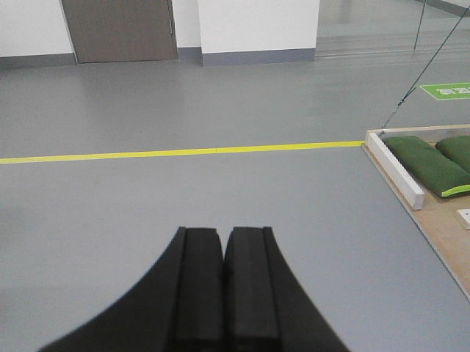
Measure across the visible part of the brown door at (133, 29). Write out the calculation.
Real size ≈ 91.7 cm
Edges: (69, 31), (174, 28)
Size in pixels = sqrt((174 - 69)^2 + (31 - 28)^2) = 105 px
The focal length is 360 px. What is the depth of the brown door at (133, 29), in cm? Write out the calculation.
Depth = focal length * real size / size in pixels = 360 * 91.7 / 105 = 314.4 cm
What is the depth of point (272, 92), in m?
2.58
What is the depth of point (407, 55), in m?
3.09
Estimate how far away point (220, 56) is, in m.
3.10
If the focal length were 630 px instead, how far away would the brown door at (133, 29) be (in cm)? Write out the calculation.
Depth = focal length * real size / size in pixels = 630 * 91.7 / 105 = 550.2 cm
